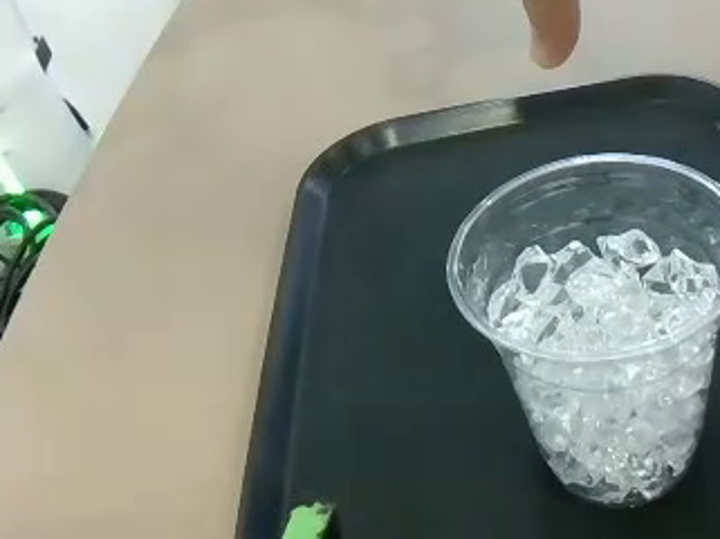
Estimate the distance between the camera and pixel column 317, row 50. -> 0.651 m.
What's the distance to pixel column 438, row 421 from the camera position? -> 0.324 m.
I want to know how far pixel column 180, row 209 is from the camera. -> 0.526 m.
Tell me how far into the scene pixel column 667, row 504 sits, measured from the camera. -> 0.260 m.
Depth to pixel column 41, row 203, please. -> 0.762 m.
From where this photo was taken, how far away is pixel column 418, row 432? -> 0.324 m.
